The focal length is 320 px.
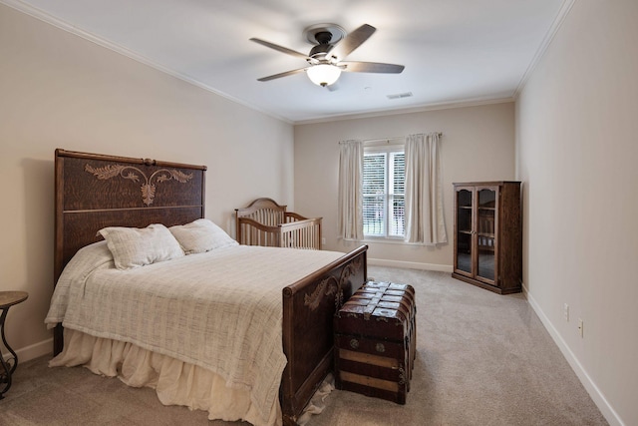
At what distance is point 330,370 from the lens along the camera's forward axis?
86.8 inches

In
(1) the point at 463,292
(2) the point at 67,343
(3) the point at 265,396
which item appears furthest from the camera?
(1) the point at 463,292

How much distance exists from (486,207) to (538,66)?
5.58 feet

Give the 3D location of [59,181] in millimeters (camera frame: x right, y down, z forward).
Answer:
(-1943, -239, 2430)

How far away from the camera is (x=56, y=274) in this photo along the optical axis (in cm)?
246

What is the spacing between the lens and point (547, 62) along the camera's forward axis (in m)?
2.99

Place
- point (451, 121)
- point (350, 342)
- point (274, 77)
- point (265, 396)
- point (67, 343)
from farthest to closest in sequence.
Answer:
point (451, 121) → point (274, 77) → point (67, 343) → point (350, 342) → point (265, 396)

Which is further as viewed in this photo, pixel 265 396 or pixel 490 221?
pixel 490 221

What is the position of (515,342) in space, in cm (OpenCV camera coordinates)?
(163, 107, 269)

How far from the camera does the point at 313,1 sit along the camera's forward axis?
2367mm

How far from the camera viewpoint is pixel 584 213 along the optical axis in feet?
6.96

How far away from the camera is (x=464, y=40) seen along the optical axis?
9.73 ft

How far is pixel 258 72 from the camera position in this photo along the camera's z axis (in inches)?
145

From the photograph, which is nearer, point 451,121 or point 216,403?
point 216,403

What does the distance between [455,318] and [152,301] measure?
272cm

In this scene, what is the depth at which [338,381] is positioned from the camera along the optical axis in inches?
80.6

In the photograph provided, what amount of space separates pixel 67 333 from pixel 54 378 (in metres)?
0.31

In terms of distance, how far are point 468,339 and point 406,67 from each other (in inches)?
112

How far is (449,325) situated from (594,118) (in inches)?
79.1

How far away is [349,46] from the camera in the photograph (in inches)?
96.7

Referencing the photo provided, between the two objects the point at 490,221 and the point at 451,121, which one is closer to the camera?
the point at 490,221

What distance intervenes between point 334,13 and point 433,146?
313cm

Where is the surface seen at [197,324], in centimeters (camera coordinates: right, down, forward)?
(-70, 64, 187)
